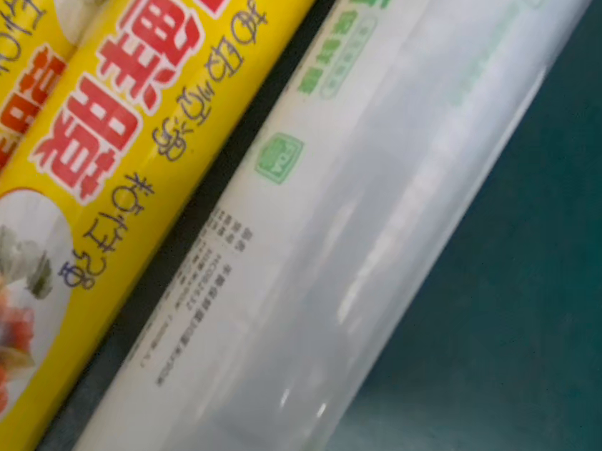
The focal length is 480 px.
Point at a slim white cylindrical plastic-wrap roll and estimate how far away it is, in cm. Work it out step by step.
Pixel: (388, 128)
Edges: (235, 175), (419, 284)
Span in the image = sqrt((419 - 235)**2 + (284 - 175)**2) = 214 px
Physical span ~ 4.3 cm
Distance from the camera = focal length * physical span / span in the image = 480 * 4.3 / 214 = 9.6 cm
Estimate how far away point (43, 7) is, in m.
0.105
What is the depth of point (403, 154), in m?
0.093
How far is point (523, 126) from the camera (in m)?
0.135
